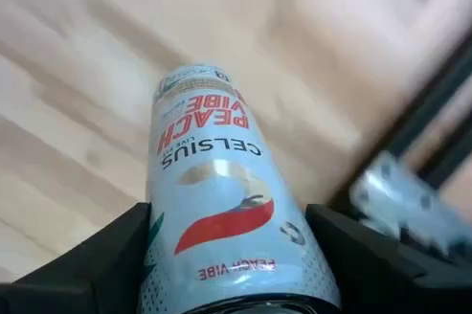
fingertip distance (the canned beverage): 45 millimetres
